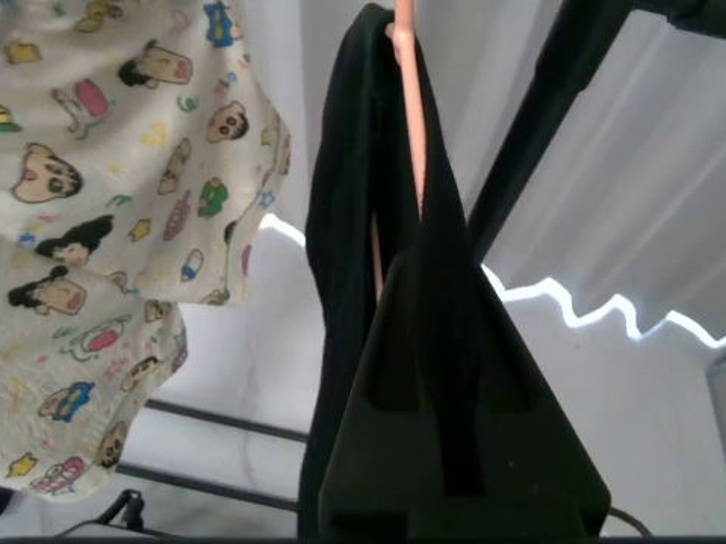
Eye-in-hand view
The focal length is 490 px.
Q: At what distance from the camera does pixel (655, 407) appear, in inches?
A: 49.9 in, roughly.
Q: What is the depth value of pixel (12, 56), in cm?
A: Maybe 28.9 cm.
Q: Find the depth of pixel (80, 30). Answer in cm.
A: It's 32.4 cm away.
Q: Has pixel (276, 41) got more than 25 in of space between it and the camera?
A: Yes
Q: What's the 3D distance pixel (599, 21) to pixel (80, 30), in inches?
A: Looks like 12.2 in.
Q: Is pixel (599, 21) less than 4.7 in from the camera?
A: No
